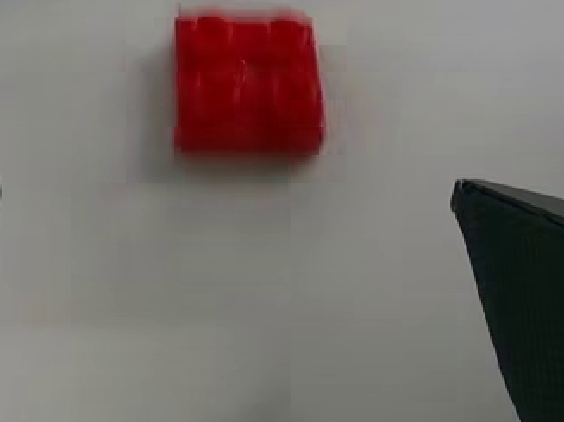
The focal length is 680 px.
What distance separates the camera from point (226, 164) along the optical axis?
149 mm

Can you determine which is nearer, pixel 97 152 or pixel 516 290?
pixel 516 290

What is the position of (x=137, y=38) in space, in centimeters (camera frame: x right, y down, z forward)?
(-3.5, -4.1, 15.9)

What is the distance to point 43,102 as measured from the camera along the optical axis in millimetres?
148

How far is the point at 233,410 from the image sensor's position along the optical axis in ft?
0.41

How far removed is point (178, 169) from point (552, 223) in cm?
8.5

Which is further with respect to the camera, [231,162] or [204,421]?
[231,162]

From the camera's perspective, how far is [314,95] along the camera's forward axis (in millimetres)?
147

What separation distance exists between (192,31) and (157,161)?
3.0 cm

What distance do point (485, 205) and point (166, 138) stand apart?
0.08 m

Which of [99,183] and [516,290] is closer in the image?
[516,290]

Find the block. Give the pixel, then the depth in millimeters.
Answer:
[247,85], 145 millimeters

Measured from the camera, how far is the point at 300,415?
0.12 meters

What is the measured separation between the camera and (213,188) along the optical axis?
14.7 centimetres

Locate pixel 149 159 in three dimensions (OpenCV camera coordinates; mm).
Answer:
(-29, -11, 147)

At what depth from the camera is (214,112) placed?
141 millimetres

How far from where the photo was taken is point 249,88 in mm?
145
